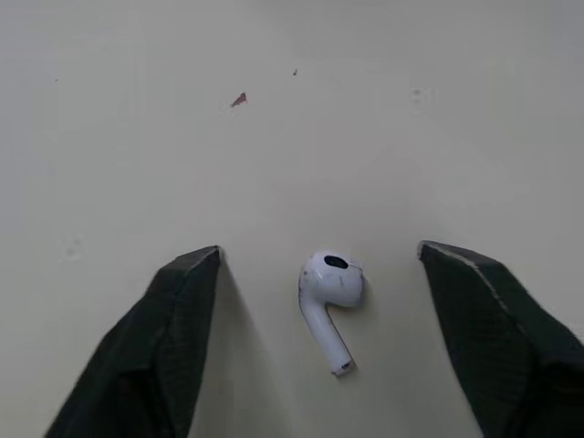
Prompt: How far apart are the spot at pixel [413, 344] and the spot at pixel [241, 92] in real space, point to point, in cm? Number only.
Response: 10.0

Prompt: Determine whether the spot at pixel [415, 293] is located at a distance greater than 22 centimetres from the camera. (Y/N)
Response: N.

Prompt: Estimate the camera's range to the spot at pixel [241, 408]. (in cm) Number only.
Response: 9.0

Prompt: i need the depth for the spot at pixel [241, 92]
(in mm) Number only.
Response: 129

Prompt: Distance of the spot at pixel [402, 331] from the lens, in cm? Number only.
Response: 9.5

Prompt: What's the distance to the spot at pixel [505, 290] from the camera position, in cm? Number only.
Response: 6.8

